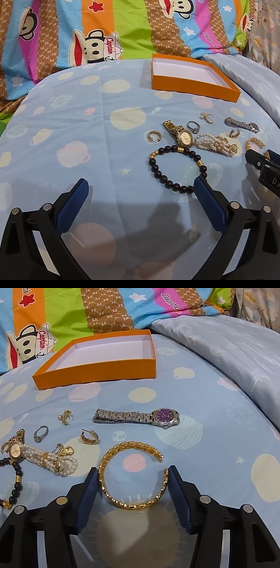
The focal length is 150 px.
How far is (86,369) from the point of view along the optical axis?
20.3 cm

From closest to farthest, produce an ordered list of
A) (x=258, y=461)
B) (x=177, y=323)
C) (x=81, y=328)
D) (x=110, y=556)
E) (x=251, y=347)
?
(x=110, y=556), (x=258, y=461), (x=251, y=347), (x=177, y=323), (x=81, y=328)

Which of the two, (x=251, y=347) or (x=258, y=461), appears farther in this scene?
(x=251, y=347)

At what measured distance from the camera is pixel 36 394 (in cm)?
21.8

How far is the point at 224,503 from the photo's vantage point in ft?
0.330

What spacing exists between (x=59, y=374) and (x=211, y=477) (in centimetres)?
24.2

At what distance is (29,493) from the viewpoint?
0.108m

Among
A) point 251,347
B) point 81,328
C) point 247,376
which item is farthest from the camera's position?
point 81,328

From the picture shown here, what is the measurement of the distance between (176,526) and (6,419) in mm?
278

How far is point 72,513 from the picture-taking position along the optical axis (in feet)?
0.212

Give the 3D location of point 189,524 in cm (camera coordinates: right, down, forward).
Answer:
(2.5, 4.6, 6.0)

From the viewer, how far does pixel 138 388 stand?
0.202 m

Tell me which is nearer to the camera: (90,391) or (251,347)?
(90,391)

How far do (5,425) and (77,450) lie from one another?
0.511 ft

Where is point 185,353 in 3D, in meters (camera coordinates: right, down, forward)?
(0.095, -0.156, 0.285)

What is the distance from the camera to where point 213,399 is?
18.2 centimetres

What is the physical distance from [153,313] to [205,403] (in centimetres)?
43.5

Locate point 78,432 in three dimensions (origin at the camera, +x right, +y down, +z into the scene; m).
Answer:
(-0.067, 0.004, 0.156)

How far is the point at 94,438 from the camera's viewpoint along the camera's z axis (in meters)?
0.141

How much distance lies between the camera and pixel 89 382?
0.220 meters

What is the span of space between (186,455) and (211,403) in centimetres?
8.6

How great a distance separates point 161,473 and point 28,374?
37.8 centimetres

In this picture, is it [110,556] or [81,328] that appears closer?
[110,556]
